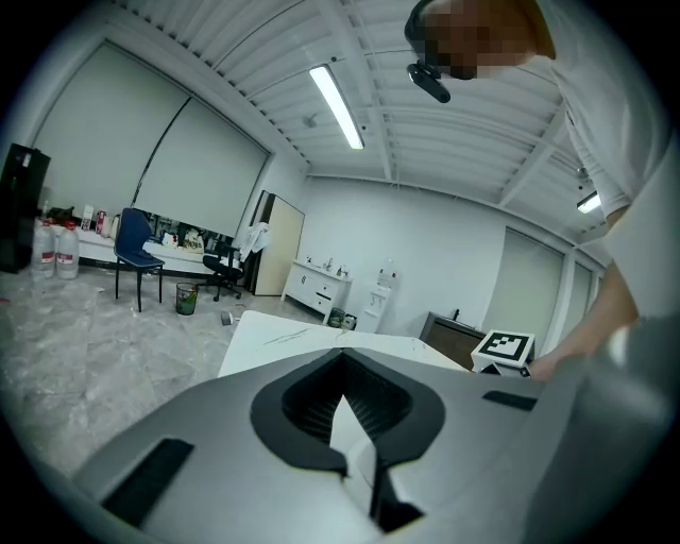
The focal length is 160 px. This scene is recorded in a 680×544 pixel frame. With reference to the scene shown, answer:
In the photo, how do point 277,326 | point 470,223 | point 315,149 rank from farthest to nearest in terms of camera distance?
1. point 315,149
2. point 470,223
3. point 277,326

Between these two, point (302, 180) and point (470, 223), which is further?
point (302, 180)

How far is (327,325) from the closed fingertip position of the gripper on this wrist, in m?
2.649

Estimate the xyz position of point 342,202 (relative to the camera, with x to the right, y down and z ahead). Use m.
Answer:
(0.029, -1.435, 3.185)

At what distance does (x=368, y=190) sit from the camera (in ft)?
9.833

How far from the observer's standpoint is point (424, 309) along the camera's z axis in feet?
8.014

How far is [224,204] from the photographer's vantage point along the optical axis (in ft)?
7.711

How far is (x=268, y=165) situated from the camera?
2.658 m

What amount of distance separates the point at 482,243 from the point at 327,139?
10.538ft

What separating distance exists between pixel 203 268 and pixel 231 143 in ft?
7.207

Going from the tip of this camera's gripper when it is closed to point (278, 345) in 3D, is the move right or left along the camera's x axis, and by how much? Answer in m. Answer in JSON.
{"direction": "left", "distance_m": 0.143}

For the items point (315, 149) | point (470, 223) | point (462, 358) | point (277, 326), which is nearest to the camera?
point (277, 326)

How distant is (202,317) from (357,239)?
2.646m

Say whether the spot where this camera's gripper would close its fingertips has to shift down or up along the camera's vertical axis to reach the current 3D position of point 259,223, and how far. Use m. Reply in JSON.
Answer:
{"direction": "up", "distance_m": 0.812}

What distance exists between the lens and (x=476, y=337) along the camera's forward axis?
1698 mm

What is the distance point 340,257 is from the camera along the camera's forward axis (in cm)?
309.5

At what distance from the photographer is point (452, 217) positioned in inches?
93.70

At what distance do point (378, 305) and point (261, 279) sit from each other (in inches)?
81.20

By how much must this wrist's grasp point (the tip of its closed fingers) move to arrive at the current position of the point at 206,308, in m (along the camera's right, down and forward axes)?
(-1.584, 0.385, 1.427)

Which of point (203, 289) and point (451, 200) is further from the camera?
point (451, 200)

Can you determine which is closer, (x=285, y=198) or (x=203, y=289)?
(x=203, y=289)

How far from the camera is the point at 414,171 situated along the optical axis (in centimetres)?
245.9

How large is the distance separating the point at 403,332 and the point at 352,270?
4.661 feet

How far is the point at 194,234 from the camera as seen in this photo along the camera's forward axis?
207.8 cm

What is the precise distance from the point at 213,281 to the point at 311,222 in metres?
2.250

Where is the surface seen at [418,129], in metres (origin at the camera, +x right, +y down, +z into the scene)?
(1.005, -1.867, 1.573)

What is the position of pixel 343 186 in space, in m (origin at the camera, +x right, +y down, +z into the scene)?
(0.053, -1.829, 3.221)
